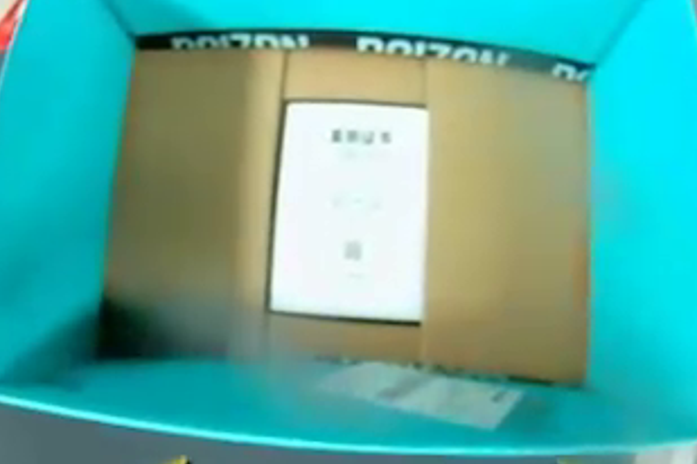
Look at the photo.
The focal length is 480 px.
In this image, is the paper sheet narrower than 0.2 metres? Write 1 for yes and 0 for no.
1

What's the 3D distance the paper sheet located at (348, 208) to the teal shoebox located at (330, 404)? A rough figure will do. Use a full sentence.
The distance separating the paper sheet and the teal shoebox is roughly 0.16 metres.

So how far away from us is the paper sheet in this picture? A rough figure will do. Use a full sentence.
In camera coordinates, the paper sheet has a depth of 0.34 metres.

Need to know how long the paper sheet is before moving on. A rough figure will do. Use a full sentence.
Based on the photo, the length of the paper sheet is estimated at 0.16 metres.

